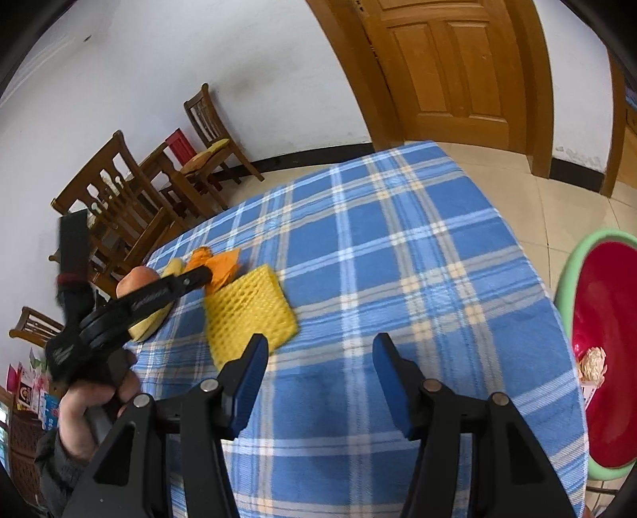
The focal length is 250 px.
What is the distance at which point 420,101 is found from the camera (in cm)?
101.1

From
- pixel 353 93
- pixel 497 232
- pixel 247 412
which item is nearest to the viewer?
pixel 247 412

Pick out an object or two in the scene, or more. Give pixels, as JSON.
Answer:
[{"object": "pale crumpled scrap", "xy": [593, 363]}]

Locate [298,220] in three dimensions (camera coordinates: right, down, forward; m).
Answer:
(-0.023, -0.063, 0.269)

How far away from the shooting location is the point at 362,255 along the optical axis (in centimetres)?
20.2

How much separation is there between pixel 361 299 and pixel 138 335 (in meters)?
0.285

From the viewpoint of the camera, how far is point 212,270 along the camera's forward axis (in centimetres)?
23.0

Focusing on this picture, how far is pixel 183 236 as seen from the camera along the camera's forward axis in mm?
397

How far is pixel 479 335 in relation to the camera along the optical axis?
125 mm

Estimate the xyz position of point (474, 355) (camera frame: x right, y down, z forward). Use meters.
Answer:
(0.094, 0.047, 0.120)

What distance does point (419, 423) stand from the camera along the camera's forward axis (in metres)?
0.064

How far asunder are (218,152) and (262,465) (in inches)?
68.92

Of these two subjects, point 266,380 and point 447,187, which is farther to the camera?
point 447,187

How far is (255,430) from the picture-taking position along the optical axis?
0.147 meters

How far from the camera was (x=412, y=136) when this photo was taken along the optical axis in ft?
4.038

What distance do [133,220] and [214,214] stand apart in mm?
593

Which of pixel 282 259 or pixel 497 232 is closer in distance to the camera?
pixel 497 232

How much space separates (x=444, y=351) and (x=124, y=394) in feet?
0.731
